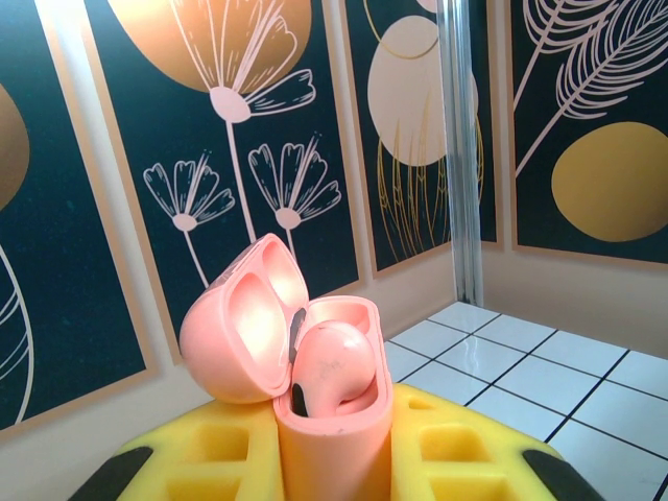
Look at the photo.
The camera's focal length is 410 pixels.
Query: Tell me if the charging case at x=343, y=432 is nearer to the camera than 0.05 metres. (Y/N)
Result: N
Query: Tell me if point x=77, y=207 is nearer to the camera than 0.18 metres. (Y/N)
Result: N
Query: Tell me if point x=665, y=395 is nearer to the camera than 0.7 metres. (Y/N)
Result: Y
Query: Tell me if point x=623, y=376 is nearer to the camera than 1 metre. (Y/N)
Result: Y
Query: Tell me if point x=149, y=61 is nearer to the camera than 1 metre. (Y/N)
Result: Y
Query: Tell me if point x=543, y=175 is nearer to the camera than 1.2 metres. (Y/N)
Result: Y
